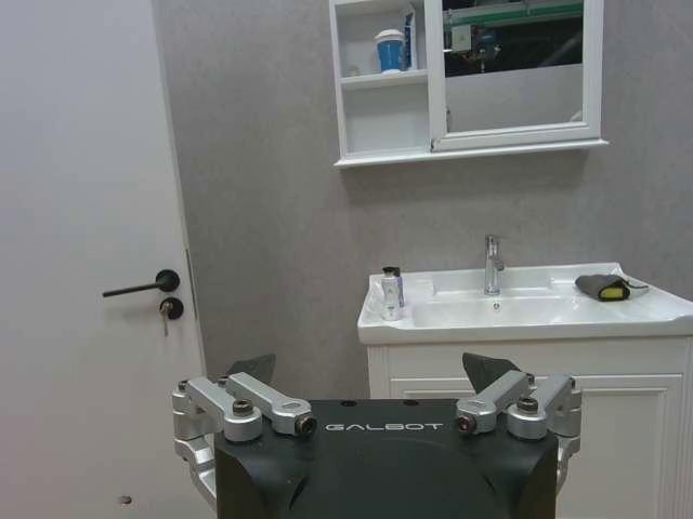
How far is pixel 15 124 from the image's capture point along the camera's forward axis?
0.859 metres

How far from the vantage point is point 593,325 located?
0.919 metres

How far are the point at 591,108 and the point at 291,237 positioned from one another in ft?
3.098

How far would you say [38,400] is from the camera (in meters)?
0.958

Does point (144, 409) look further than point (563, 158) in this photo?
No

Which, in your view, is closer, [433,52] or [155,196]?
[155,196]

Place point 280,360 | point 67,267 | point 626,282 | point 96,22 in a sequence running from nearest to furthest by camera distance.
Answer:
point 96,22 < point 67,267 < point 626,282 < point 280,360

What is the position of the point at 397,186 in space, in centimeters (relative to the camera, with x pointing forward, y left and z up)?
(134.2, -15.7, 24.7)

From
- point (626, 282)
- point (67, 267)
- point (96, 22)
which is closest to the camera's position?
point (96, 22)

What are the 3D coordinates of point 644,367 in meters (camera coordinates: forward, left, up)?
(0.933, -0.655, -0.226)

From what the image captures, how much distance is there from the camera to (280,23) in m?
1.285

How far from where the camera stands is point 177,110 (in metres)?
1.332

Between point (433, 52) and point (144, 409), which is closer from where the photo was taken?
point (144, 409)

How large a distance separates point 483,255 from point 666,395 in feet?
1.947

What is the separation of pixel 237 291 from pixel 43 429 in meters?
0.652

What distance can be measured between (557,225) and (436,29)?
0.676 meters

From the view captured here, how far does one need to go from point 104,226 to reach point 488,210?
1049 mm

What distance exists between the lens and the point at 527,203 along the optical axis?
1307 mm

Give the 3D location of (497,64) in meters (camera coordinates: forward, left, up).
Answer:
(1.179, -0.416, 0.560)

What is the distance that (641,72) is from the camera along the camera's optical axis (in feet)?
3.935

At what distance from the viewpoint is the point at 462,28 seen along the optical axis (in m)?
1.167

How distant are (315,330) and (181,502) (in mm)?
633

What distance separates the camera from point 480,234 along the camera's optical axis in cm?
134.2
